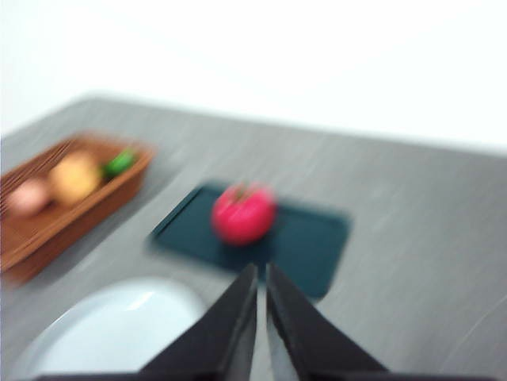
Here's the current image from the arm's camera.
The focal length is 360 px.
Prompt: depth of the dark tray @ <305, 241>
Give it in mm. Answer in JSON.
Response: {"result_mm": 498}

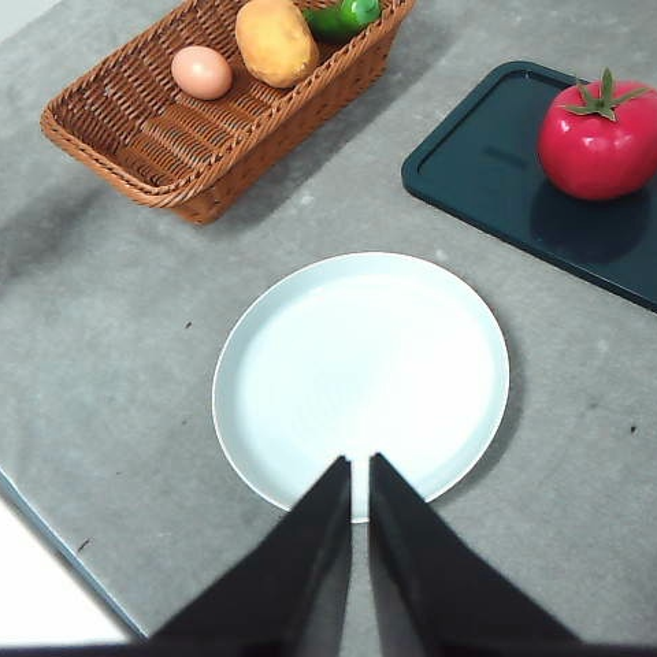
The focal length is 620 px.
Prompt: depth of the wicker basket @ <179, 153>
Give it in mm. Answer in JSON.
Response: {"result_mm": 535}

